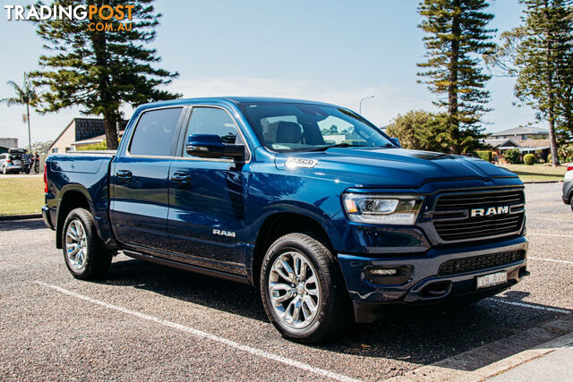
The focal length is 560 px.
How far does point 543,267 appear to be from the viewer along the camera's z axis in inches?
283

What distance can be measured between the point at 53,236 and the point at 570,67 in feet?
182

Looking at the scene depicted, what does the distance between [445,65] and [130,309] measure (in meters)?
44.1

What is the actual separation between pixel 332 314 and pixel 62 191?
4358 millimetres

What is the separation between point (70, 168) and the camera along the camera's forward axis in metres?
6.88

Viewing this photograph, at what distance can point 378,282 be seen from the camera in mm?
3918

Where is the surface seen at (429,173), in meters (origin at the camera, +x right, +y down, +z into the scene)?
(1.04, -0.13, 4.09)

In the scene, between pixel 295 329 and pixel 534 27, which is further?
pixel 534 27

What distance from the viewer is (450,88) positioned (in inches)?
1794

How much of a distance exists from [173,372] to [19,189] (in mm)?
27252

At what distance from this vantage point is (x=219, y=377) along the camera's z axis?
12.2 ft

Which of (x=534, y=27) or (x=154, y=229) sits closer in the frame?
(x=154, y=229)

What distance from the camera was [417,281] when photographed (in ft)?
12.8

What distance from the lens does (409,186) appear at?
3959 millimetres

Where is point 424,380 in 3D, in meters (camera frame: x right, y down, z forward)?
(0.88, 1.21, 3.60)

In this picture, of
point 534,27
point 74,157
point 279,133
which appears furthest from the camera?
point 534,27

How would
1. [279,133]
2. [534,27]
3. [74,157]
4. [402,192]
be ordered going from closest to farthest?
[402,192]
[279,133]
[74,157]
[534,27]

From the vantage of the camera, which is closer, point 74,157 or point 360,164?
point 360,164

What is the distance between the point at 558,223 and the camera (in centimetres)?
1191

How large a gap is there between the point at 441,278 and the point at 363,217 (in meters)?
0.70

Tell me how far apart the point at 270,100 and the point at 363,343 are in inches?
99.5

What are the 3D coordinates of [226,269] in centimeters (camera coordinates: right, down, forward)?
(-53, 70, 498)

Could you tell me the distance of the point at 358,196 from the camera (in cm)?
397
